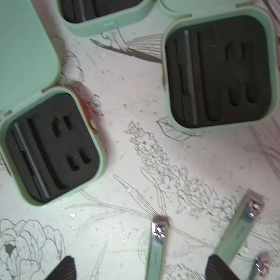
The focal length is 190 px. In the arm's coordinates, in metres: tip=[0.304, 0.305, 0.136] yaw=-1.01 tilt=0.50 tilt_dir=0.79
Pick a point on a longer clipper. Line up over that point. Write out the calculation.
Longer clipper: pixel (239, 230)
Where the gripper would land: (154, 208)
Error right in the picture ≈ 0.088 m
Error up in the picture ≈ -0.015 m
Picture right, in the arm's axes = (cos(yaw), sin(yaw)) = (cos(-1.01), sin(-1.01)) = (0.532, -0.847)
Picture up, in the arm's axes = (-sin(yaw), cos(yaw)) = (0.847, 0.532)
Move = error right × picture right + error up × picture up = 0.088 × (0.532, -0.847) + (-0.015) × (0.847, 0.532) = (0.034, -0.083) m
New position = tip + move = (0.304, 0.305) + (0.034, -0.083) = (0.338, 0.222) m
Distance to move = √(0.034² + (-0.083)²) = 0.090 m
Lined up already (within 0.02 m)? 0.090 ≥ 0.02, so no
